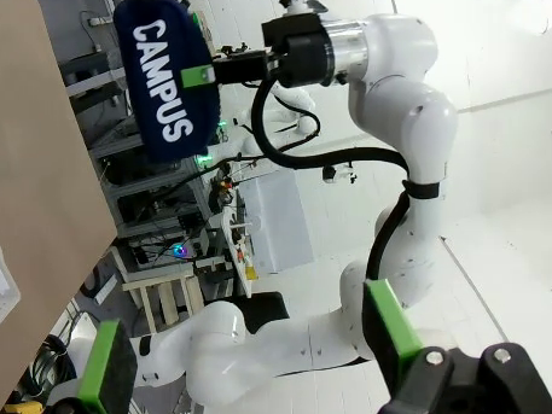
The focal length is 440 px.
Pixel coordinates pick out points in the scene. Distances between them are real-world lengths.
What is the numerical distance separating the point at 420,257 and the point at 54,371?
0.74m

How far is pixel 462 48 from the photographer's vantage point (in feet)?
12.82

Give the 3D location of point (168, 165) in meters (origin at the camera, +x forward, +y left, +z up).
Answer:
(2.477, 0.619, 0.236)

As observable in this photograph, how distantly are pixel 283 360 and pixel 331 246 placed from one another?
3989mm

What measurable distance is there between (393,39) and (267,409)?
3115mm

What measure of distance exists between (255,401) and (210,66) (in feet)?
10.48

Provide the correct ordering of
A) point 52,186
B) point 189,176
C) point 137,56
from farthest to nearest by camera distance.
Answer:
point 189,176 → point 52,186 → point 137,56

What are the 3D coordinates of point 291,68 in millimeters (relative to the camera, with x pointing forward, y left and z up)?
(510, -21, 166)

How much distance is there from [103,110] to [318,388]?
2556 mm

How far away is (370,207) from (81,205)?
3907 mm

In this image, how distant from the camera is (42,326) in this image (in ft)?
2.09

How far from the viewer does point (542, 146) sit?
426.5 cm

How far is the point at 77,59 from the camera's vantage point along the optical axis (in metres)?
2.43

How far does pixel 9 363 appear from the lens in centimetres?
53.2

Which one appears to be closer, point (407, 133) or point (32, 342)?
point (407, 133)

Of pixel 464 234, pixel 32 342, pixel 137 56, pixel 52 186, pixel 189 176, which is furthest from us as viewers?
pixel 464 234

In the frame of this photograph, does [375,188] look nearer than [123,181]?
No

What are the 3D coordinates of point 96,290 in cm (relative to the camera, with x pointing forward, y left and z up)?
(240.1, 104.7, -50.1)

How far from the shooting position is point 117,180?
2527 millimetres

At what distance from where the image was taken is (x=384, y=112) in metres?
0.54

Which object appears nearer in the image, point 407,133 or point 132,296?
point 407,133

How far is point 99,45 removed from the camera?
10.377 ft

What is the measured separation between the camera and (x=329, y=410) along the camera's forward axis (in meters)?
2.94
